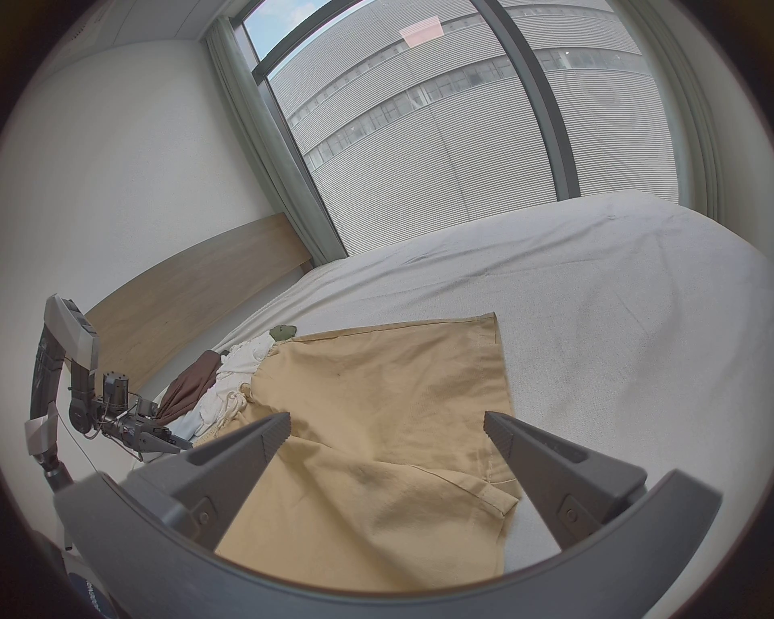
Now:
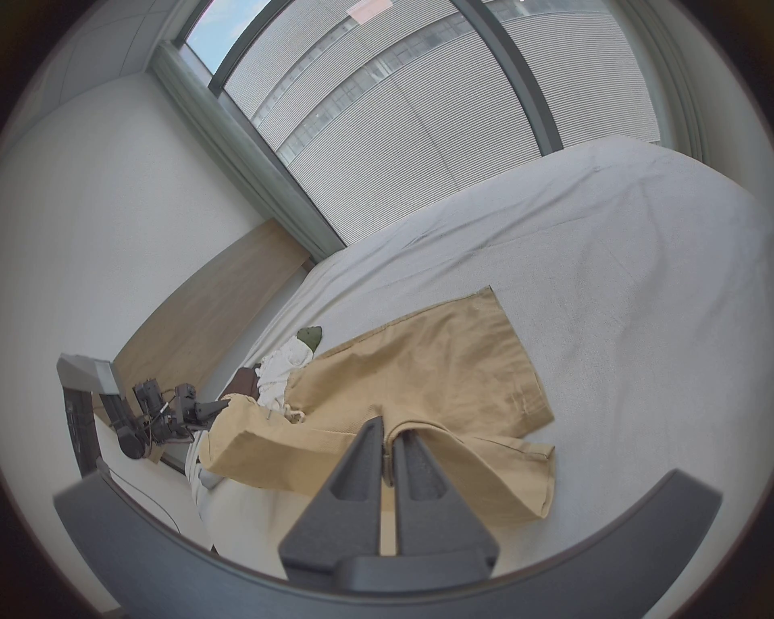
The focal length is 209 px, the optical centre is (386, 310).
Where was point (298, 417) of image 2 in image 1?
[242, 410]
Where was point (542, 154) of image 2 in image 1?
[558, 200]
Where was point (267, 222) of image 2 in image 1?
[276, 215]
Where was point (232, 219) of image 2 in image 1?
[243, 204]
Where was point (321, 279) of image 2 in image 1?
[313, 282]
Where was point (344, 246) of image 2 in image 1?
[346, 255]
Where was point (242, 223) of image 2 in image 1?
[252, 210]
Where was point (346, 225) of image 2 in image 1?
[354, 239]
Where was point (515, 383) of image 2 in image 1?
[485, 433]
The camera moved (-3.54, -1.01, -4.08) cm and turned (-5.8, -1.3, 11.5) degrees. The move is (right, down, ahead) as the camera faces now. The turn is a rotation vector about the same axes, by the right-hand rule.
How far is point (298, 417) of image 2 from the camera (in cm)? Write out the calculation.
In image 1: (242, 410)
Lens distortion: too large to triangulate
Depth by eye ≈ 35.2 cm
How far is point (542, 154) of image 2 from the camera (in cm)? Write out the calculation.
In image 1: (558, 200)
Lens distortion: too large to triangulate
Depth by eye ≈ 73.6 cm
